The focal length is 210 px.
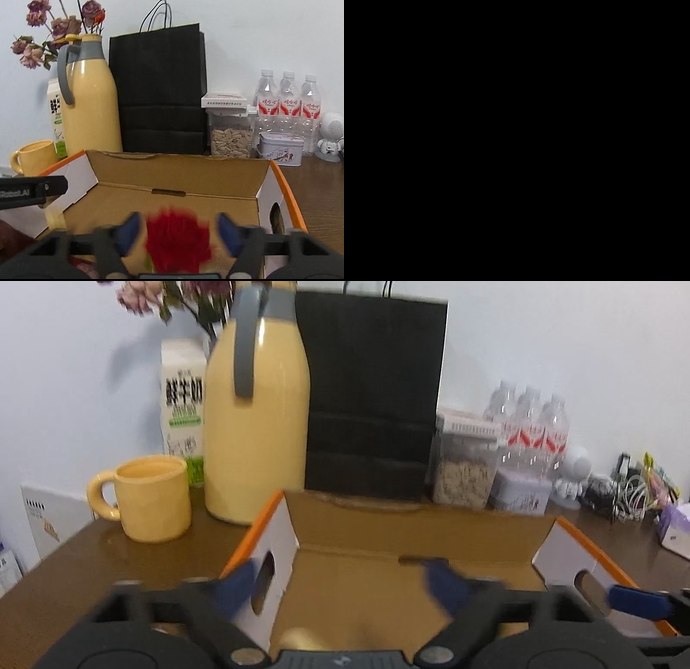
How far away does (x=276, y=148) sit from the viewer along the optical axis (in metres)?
0.44

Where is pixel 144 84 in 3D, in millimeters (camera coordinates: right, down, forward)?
(-69, -142, 522)

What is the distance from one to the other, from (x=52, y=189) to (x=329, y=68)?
2.259ft

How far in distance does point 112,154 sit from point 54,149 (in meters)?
0.19

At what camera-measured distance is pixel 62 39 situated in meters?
0.44

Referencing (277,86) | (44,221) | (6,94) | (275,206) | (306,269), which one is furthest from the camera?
(6,94)

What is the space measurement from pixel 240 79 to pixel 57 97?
513mm

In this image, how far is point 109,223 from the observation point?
0.27 m

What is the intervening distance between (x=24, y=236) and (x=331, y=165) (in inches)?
24.53

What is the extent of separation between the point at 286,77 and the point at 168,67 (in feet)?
1.03

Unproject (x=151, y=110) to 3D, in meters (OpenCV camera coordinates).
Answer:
(-0.053, -0.073, 0.527)

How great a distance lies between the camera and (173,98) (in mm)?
504

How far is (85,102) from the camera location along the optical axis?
16.15 inches

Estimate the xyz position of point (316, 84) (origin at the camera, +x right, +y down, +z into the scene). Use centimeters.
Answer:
(41.2, -17.4, 49.1)

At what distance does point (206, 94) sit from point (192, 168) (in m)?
0.27

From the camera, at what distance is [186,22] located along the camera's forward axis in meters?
0.55

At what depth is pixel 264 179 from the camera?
11.69 inches

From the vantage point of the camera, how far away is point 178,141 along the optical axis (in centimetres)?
52.0

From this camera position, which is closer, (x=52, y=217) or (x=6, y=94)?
(x=52, y=217)

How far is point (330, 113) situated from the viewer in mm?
466

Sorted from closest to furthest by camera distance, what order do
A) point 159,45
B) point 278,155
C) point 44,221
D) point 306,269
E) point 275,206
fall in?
point 306,269, point 275,206, point 44,221, point 278,155, point 159,45

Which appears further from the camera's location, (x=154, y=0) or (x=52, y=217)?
(x=154, y=0)

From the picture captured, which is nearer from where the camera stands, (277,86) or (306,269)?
(306,269)
